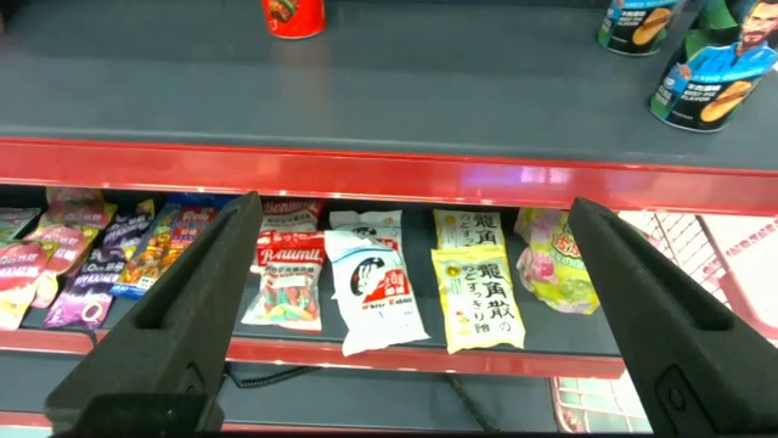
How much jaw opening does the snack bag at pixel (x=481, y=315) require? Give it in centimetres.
Around 11.2cm

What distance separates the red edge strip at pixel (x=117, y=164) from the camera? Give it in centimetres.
Around 31.8cm

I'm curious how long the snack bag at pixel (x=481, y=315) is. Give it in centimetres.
Around 16.5cm

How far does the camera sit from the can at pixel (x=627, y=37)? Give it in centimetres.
Around 39.1cm

